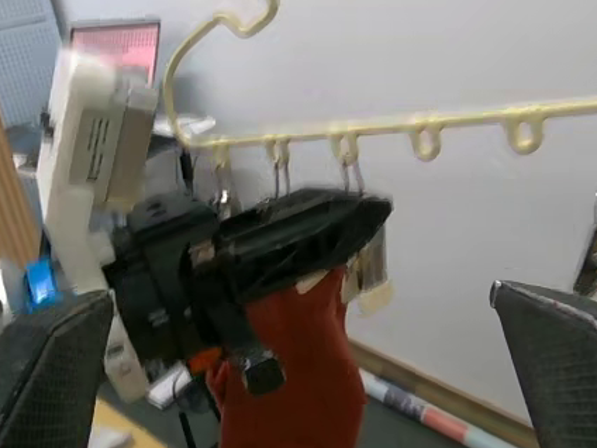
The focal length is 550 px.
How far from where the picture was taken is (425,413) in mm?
1221

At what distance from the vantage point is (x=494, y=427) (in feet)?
3.85

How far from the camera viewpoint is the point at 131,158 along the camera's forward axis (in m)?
0.17

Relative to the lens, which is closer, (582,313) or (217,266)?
(582,313)

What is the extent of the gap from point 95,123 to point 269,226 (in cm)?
7.1

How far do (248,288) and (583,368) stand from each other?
0.13 metres

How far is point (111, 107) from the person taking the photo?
6.38 inches

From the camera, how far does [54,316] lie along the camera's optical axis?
8.1 cm

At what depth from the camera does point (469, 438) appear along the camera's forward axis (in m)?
1.16

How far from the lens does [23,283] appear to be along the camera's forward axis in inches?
7.57

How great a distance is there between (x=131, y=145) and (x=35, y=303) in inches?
2.54

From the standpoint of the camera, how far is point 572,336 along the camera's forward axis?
82 mm

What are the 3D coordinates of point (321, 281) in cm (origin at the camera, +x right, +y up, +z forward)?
(0.9, -2.4, 23.0)

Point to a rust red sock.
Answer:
(293,379)

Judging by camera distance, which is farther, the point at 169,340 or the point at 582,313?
the point at 169,340

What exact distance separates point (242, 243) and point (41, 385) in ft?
0.42

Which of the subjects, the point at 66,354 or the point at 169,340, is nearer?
the point at 66,354

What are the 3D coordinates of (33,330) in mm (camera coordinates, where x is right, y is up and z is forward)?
(-38, -15, 76)
